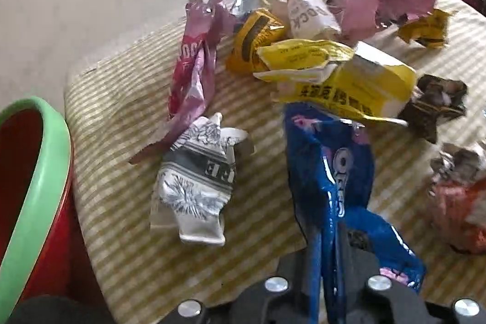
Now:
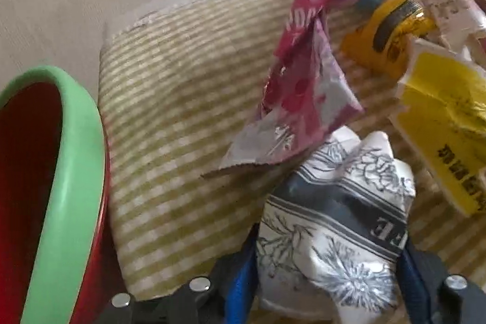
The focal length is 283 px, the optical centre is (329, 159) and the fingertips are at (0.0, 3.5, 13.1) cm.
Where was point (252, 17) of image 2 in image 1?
[167, 55]
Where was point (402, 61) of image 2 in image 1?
[258, 64]
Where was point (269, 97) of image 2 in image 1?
[172, 108]
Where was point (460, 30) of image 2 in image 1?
[308, 34]
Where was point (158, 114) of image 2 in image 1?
[105, 131]
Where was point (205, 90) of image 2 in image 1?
[135, 111]
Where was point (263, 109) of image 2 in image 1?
[169, 116]
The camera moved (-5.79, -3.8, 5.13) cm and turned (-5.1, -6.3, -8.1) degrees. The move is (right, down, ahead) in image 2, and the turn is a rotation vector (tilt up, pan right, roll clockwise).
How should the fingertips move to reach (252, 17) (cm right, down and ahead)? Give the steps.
In image 1: (167, 55)
Lens distortion: too large to triangulate
Depth by eye ≈ 18.1 cm
Right of the camera ≈ -5.6 cm
Down from the camera ≈ -10.2 cm
From the fingertips = (right, down, depth) - fingertips = (-5.6, -10.2, 18.1) - (0.0, 3.5, 13.1) = (-5.6, -13.7, 5.0) cm
Would the fingertips close on that exact spot? no
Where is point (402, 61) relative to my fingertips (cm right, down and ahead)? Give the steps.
In image 1: (258, 64)
Lens distortion: too large to triangulate
Depth by eye ≈ 14.0 cm
Right of the camera ≈ 3.9 cm
Down from the camera ≈ -5.2 cm
From the fingertips = (right, down, depth) - fingertips = (3.9, -5.2, 14.0) - (0.0, 3.5, 13.1) = (3.9, -8.7, 0.9) cm
Would the fingertips close on that exact spot? no
